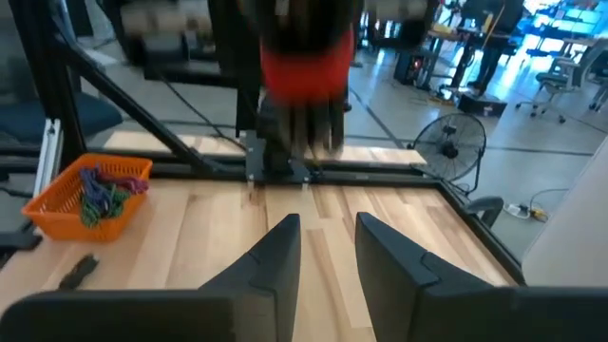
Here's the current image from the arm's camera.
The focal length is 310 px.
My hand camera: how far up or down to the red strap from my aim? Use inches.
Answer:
Up 1.9 inches.
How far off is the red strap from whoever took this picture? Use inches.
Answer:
About 4.1 inches.
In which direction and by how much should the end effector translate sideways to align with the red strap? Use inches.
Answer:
Left 0.4 inches.
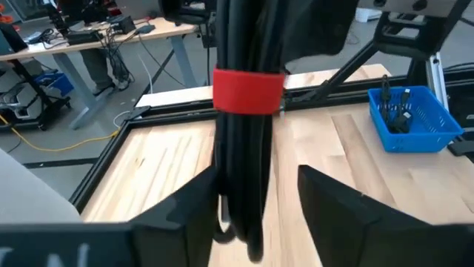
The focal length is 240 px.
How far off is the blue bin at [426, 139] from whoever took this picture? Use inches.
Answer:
About 16.0 inches.
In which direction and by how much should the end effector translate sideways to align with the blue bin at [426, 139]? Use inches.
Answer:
Right 12.3 inches.
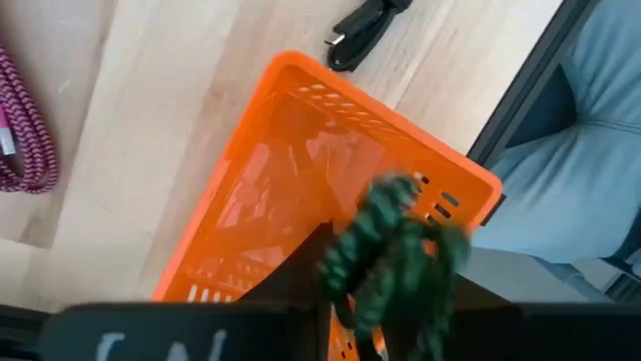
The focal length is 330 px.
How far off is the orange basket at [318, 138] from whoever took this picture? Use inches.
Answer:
About 7.0 inches.
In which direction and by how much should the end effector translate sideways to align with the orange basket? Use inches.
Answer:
Left 0.5 inches.
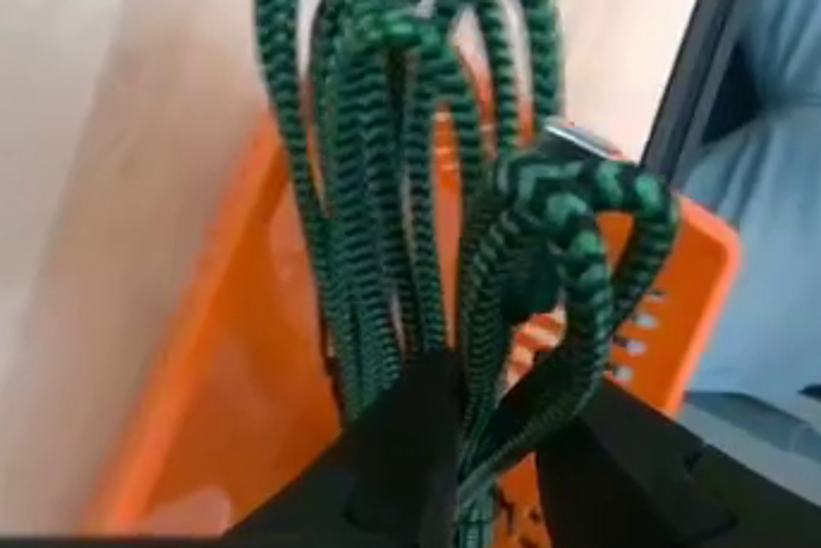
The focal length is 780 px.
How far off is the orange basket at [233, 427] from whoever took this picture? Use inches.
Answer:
About 7.6 inches.
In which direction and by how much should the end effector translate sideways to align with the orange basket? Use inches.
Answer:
Left 2.3 inches.
